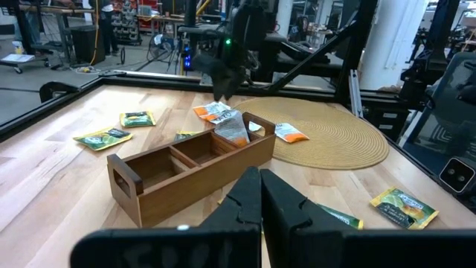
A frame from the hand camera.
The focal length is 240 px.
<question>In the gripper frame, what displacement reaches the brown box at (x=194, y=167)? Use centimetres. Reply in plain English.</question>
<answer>Move 6.6 cm left, 8.1 cm down and 16.8 cm forward.</answer>
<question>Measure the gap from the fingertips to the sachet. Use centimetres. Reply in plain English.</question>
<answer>Something like 28.3 cm.</answer>
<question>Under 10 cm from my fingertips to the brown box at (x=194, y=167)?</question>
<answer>nope</answer>
